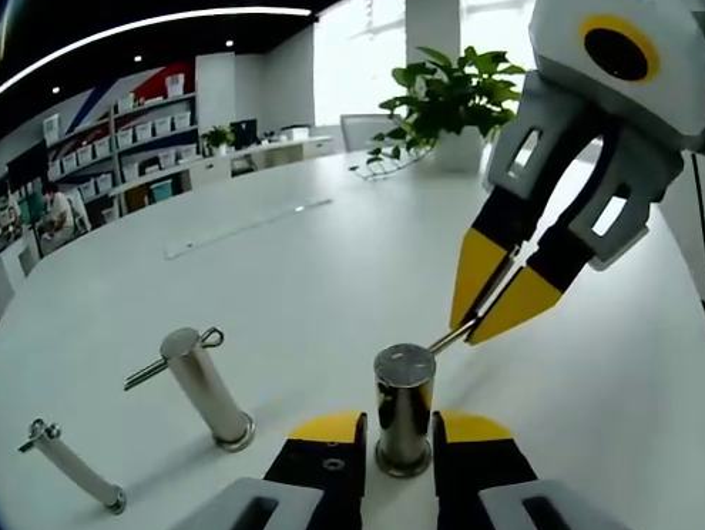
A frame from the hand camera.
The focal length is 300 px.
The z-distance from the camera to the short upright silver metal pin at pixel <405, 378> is 8.4 cm.
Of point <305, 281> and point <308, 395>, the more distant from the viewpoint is point <305, 281>.
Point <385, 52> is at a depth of 280.1 cm.
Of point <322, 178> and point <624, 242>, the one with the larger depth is point <322, 178>.
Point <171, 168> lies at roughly 260.6 cm from the camera.
